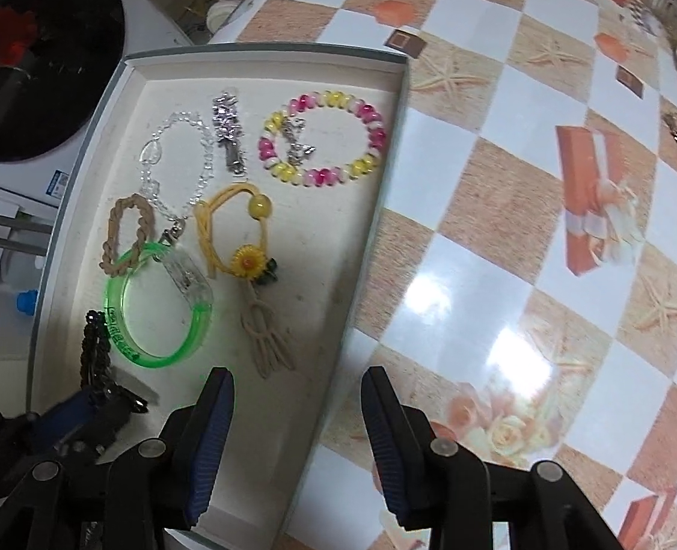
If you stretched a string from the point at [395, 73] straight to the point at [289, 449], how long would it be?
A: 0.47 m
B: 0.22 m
B: 0.22 m

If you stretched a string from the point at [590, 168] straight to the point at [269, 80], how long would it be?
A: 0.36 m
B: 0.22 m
B: 0.22 m

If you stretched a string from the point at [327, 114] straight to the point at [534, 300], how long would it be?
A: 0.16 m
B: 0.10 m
A: 0.16 m

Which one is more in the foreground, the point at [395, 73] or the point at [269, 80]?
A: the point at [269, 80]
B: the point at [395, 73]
B: the point at [395, 73]

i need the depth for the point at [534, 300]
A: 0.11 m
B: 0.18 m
B: 0.18 m

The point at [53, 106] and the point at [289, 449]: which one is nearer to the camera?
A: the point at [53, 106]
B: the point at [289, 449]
B: the point at [289, 449]

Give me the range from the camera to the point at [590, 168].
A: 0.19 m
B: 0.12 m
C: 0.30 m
A: 0.19 m

